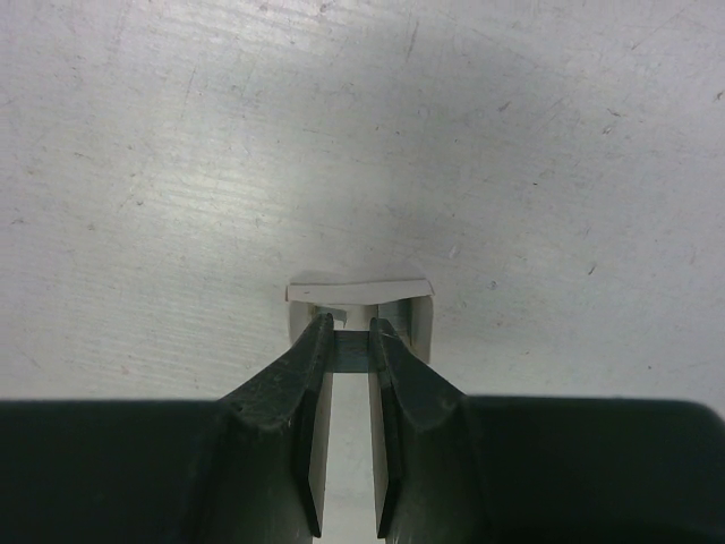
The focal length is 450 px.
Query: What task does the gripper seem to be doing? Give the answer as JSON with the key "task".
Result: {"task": "handling a small item at a small box"}
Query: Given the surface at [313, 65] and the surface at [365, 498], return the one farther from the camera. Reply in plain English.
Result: That would be the surface at [365, 498].
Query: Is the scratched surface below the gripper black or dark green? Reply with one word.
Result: White
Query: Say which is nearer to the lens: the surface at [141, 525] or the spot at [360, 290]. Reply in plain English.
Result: The closer one is the surface at [141, 525].
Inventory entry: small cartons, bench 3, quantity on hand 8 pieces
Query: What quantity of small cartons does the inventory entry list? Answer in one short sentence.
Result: The entry lists 8 pieces.
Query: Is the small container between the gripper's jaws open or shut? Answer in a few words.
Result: Open, with its inside showing
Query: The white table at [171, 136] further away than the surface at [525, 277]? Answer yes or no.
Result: No
